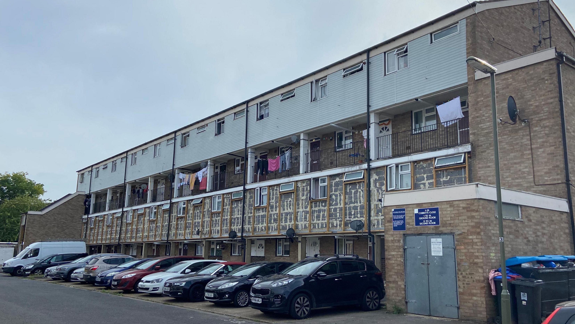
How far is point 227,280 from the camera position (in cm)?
1536

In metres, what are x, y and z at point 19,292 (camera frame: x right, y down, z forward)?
(-10.07, 4.92, 18.57)

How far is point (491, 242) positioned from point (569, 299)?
188cm

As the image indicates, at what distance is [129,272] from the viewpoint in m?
19.9

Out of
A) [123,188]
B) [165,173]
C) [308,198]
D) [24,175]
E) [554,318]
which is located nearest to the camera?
[554,318]

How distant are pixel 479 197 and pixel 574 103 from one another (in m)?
7.43

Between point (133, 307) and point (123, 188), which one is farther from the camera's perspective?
point (123, 188)

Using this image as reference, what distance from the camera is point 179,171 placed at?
34213 millimetres

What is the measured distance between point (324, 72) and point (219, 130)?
9.58 meters

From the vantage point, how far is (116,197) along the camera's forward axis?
147ft

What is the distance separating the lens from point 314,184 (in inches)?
864

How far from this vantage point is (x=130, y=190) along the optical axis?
41598 mm

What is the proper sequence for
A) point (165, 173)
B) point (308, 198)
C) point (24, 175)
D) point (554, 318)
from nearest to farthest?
point (554, 318)
point (308, 198)
point (165, 173)
point (24, 175)

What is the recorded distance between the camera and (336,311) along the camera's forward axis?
1375 cm

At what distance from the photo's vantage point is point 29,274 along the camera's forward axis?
3098 cm

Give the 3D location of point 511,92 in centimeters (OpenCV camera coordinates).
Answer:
(754, -234, 1658)

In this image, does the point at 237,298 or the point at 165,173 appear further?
the point at 165,173

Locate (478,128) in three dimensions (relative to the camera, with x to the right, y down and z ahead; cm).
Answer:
(651, -114, 1678)

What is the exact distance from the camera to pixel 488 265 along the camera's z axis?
36.6 feet

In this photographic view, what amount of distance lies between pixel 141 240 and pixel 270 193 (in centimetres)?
1583

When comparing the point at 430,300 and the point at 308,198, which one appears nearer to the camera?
the point at 430,300

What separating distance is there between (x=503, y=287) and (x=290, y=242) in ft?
53.4

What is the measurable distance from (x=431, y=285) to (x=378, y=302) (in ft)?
8.14
